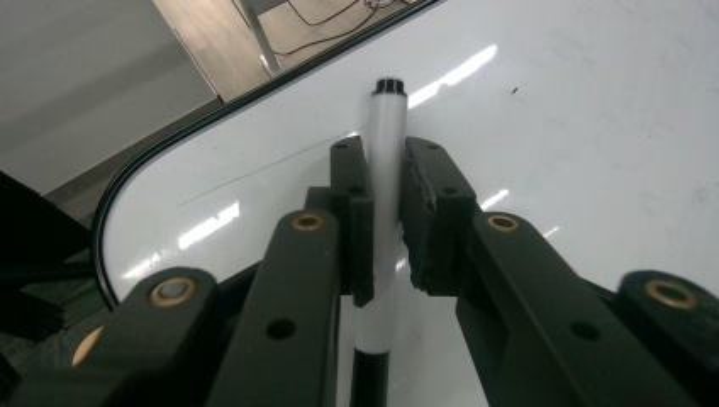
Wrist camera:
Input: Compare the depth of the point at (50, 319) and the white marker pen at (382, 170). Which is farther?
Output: the point at (50, 319)
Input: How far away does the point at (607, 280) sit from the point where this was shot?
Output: 12.6 centimetres
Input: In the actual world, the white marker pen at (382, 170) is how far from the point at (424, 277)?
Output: 3.2 centimetres
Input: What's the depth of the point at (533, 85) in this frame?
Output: 12.1 centimetres
